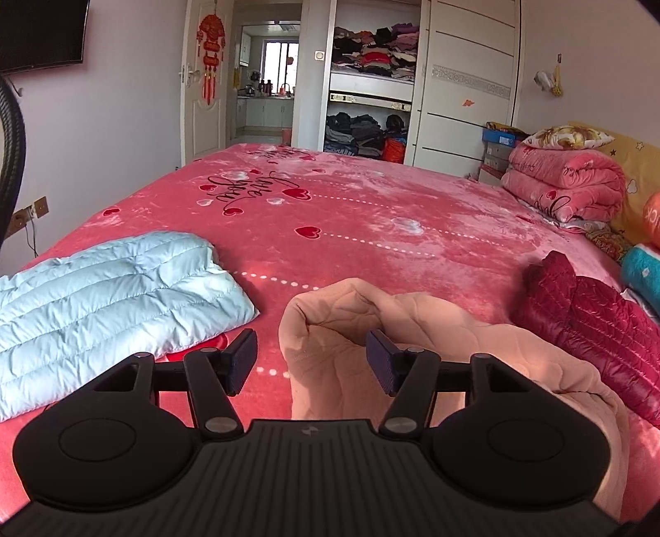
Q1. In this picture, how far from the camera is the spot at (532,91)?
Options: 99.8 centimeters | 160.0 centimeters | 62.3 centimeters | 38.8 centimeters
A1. 160.0 centimeters

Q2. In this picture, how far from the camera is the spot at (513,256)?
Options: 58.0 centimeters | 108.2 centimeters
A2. 58.0 centimeters

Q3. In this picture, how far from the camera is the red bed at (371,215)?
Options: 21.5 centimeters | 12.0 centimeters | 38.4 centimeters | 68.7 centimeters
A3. 68.7 centimeters

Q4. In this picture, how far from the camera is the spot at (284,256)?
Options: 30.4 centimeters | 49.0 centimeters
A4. 49.0 centimeters

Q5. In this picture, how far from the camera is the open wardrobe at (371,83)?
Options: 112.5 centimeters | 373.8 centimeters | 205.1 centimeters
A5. 205.1 centimeters

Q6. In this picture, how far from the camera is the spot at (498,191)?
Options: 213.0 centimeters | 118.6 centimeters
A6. 118.6 centimeters

